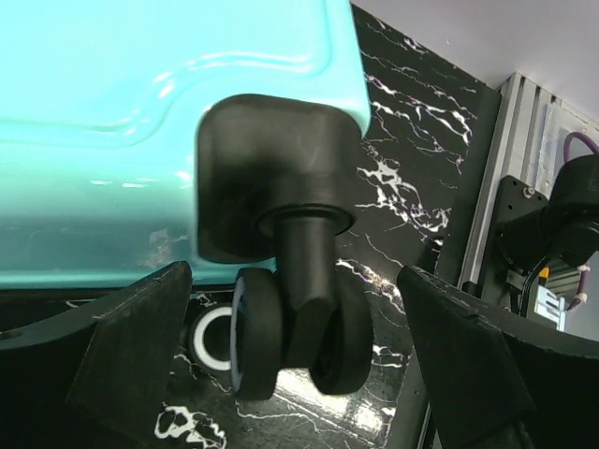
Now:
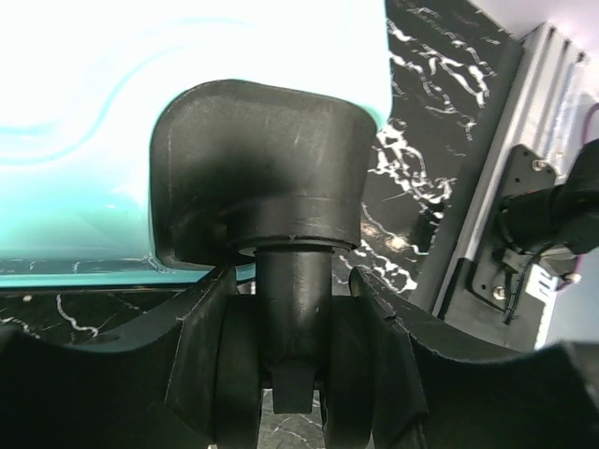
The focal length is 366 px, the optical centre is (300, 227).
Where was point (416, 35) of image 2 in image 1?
[401, 89]
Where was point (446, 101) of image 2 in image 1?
[435, 142]
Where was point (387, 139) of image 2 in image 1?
[384, 177]
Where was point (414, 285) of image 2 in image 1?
hidden
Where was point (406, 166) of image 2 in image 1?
[404, 200]
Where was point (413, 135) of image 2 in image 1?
[406, 172]
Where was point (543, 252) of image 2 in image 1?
[542, 269]
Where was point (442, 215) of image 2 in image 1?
[442, 242]
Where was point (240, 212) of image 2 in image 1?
[256, 196]
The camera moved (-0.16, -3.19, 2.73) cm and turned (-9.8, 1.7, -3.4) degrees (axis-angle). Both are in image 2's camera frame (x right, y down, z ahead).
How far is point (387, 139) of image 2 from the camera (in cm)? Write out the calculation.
In image 1: (384, 177)
Lens distortion: small
Corrected for the turn = (384, 177) rotated by (9.8, -1.7, 3.4) degrees = (380, 117)
Disparity in y = 117 - 139 = -22 px
Pixels from centre = 117 - 227 = -110 px
Depth = (focal length * move down - pixels from centre * move ahead) / disparity = (366 * (-3.19) - (-110) * 2.73) / (-22) = (-1167.54 - (-300.3)) / (-22) = -867.24 / (-22) = 39.4 cm
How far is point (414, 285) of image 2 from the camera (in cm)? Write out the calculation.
In image 1: hidden, so can't triangulate
Depth by eye: about 36.8 cm
